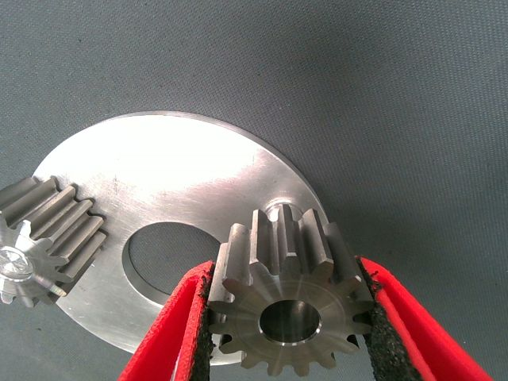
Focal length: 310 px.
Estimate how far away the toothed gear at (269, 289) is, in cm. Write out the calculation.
Real size: about 4.0 cm
Endpoints: (211, 288), (369, 292)
Size in pixels = sqrt((369 - 211)^2 + (292 - 288)^2) = 158 px
Distance = focal length * real size / size in pixels = 310 * 4.0 / 158 = 7.8 cm
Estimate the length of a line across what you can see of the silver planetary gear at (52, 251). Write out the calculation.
Real size: about 4.5 cm
Endpoints: (52, 178), (52, 302)
Size in pixels = 302 - 178 = 124 px
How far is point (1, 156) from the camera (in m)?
0.123
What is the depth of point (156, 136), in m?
0.108
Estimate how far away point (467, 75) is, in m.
0.100
